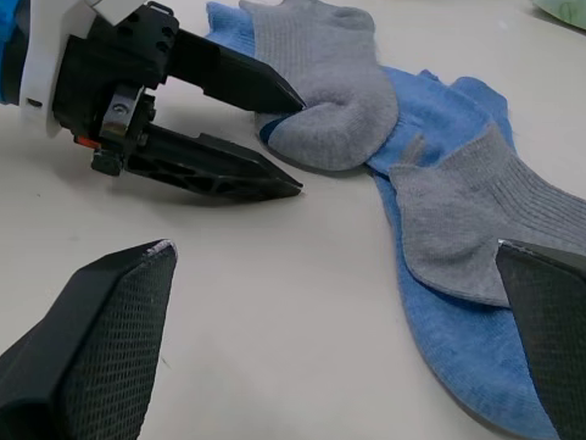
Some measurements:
Figure out whether the point at 10,243 or the point at 323,391 is nearer the camera.
A. the point at 323,391
B. the point at 10,243
=> A
Estimate the camera's range to the point at 317,60.
A. 44.7 inches
B. 22.3 inches
C. 11.1 inches
D. 89.5 inches
=> C
how far away is the point at 274,22 from the camera in this shot
A. 2.3 inches
B. 7.0 inches
C. 12.3 inches
D. 4.0 inches
=> C
What is the range offset of the point at 442,129 behind the point at 528,255?
A. 9.6 inches
B. 5.9 inches
C. 3.6 inches
=> B
